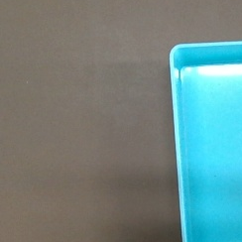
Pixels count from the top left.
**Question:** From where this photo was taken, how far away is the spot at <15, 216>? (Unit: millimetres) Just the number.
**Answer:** 590

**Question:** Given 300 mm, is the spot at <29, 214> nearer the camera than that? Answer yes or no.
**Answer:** No.

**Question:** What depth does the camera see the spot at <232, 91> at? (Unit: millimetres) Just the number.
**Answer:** 534

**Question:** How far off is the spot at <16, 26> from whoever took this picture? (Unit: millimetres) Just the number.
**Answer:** 583

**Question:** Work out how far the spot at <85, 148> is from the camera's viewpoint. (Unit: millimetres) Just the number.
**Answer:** 571

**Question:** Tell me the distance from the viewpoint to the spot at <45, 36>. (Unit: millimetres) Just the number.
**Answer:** 577

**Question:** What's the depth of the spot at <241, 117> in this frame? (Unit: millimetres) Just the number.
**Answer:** 532

